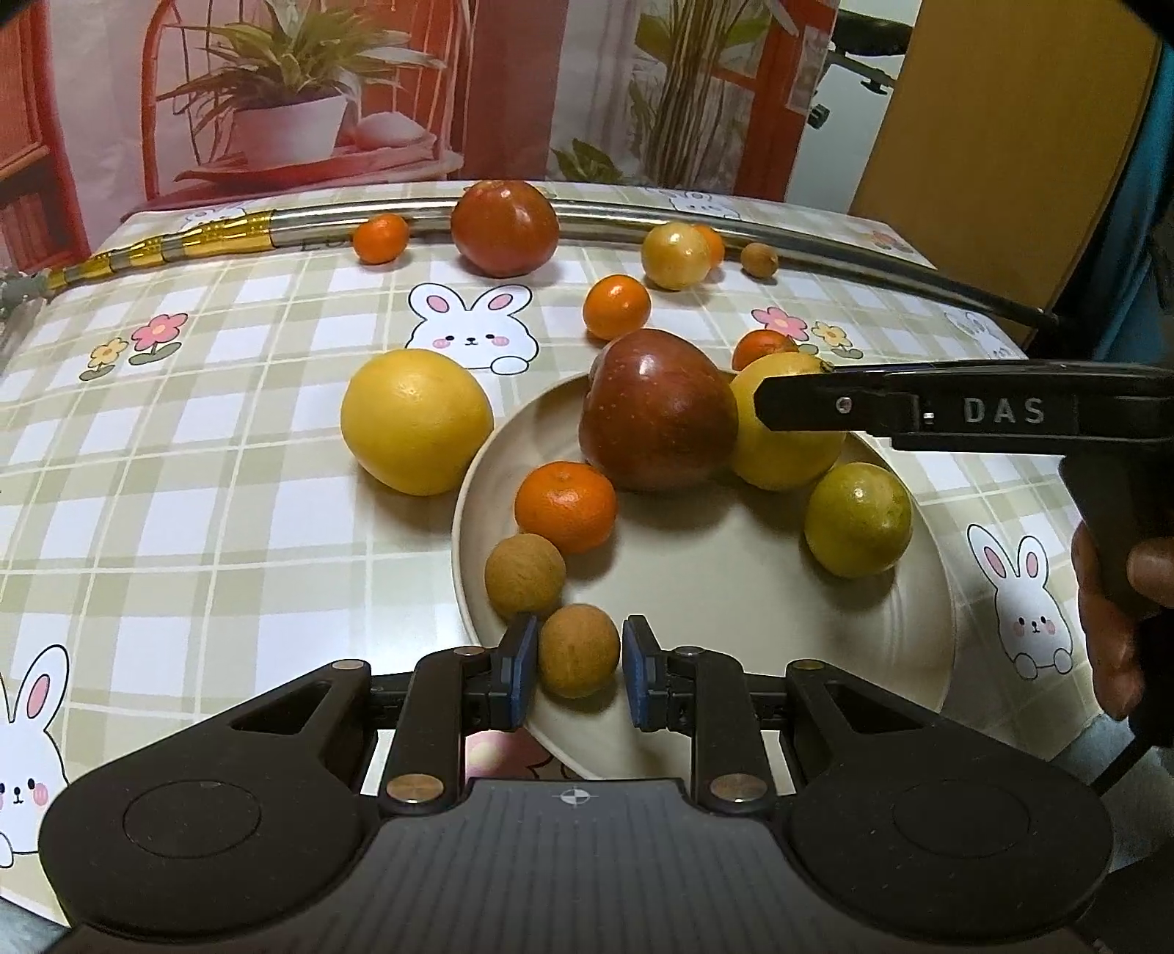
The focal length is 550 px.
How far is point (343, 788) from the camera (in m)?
0.057
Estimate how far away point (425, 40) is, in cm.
44.1
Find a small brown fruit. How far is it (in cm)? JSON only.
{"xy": [577, 641], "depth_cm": 13.9}
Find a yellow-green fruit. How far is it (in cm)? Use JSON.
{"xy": [413, 419], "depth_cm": 17.7}
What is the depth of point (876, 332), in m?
0.354
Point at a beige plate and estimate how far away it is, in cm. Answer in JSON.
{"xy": [719, 568], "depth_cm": 20.3}
